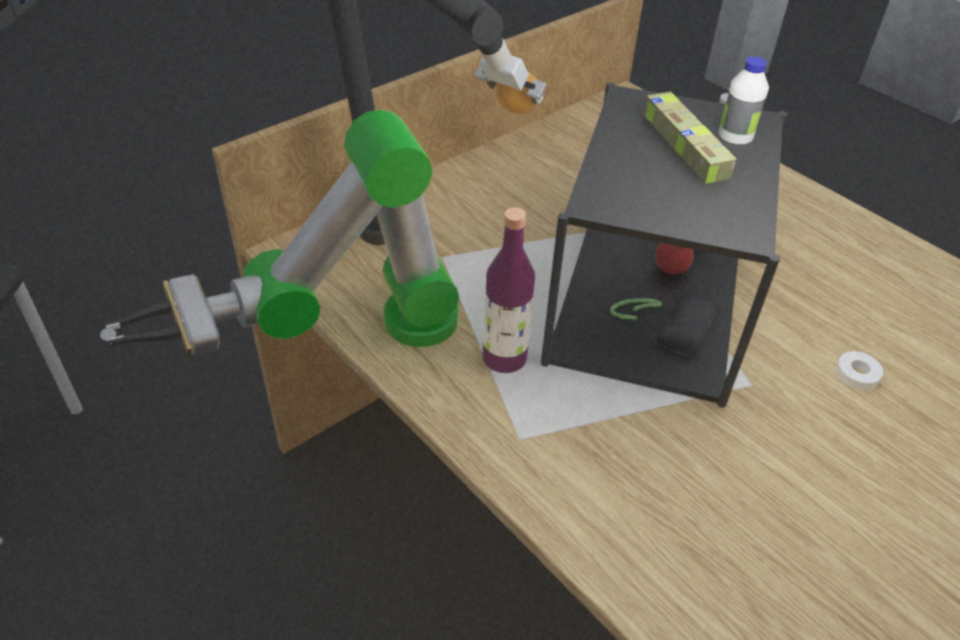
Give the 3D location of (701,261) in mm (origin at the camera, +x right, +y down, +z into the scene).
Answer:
(420, -111, 1593)

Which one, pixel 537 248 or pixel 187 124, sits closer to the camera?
pixel 537 248

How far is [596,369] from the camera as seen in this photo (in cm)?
138.7

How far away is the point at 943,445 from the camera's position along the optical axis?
4.321ft

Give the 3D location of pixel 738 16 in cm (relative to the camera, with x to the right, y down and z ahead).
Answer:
(98.0, -115.0, 318.4)

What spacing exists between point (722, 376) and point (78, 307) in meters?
1.84

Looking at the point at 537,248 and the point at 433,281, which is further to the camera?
the point at 537,248

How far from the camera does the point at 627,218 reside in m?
1.19

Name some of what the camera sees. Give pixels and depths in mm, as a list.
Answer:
- box [689,137]: 1284 mm

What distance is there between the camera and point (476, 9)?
1.33m

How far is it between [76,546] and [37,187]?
1438 mm

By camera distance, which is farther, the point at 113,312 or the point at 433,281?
the point at 113,312

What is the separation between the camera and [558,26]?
72.21 inches

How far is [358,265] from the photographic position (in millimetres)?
1580

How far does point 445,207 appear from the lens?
5.632ft

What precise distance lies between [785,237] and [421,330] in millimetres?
780

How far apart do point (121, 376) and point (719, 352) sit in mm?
1557

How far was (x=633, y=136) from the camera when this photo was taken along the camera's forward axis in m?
1.35
